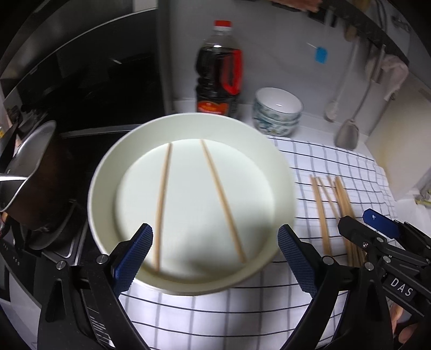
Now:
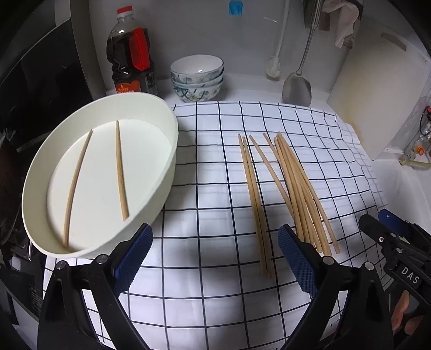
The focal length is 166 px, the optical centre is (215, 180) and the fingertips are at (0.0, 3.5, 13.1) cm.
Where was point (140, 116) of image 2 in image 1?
[232, 143]
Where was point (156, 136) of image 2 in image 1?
[250, 168]
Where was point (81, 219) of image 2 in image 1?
[179, 242]
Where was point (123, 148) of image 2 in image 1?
[219, 173]
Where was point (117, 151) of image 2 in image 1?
[212, 174]
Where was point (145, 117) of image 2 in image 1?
[238, 145]
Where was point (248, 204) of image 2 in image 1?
[319, 236]
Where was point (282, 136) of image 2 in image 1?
[339, 179]
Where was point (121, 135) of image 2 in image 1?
[212, 158]
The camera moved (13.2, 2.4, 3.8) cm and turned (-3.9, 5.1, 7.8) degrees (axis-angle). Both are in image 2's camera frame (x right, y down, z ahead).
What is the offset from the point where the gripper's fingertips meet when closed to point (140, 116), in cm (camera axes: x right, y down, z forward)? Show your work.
Match in image 1: (232, 143)
Lens distortion: too large to triangulate
Estimated depth ≈ 27.3 cm
Right of the camera ≈ -14.2 cm
Down from the camera ≈ -12.0 cm
From the fingertips = (right, down, depth) − fingertips = (-14.2, -12.0, 27.3) − (0.0, 3.5, 13.1) = (-14.2, -15.5, 14.2) cm
Between the fingers? no
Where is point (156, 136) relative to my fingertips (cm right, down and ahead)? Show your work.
Match in image 1: (250, 168)
Lens distortion: too large to triangulate
Estimated depth ≈ 25.9 cm
Right of the camera ≈ -10.0 cm
Down from the camera ≈ -7.3 cm
From the fingertips = (right, down, depth) − fingertips = (-10.0, -7.3, 25.9) − (0.0, 3.5, 13.1) = (-10.0, -10.8, 12.8) cm
Between the fingers? no
